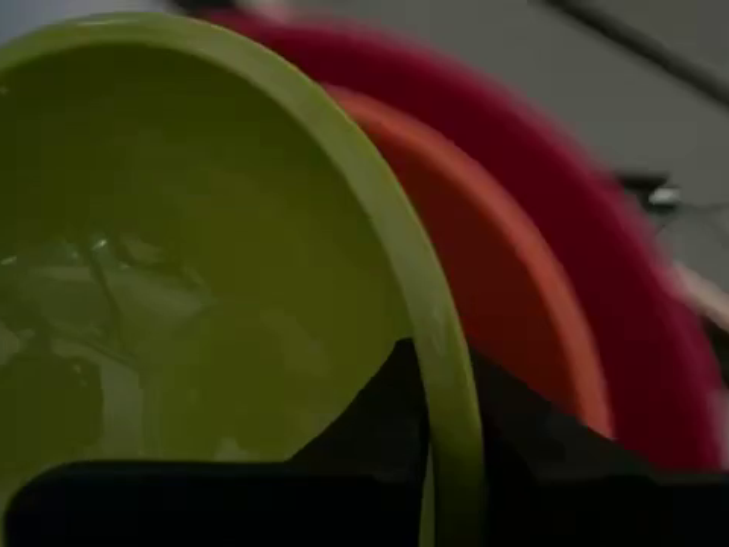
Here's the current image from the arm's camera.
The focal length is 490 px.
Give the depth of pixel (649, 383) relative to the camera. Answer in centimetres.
Close to 14.6 cm.
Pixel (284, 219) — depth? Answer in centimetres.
Maybe 13.0 cm.
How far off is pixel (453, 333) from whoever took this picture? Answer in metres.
I'd estimate 0.076 m.
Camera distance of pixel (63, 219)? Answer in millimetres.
Estimated at 155 mm.
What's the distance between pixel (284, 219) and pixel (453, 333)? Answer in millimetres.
That's roughly 68 mm.
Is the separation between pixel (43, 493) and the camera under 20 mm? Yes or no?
No.
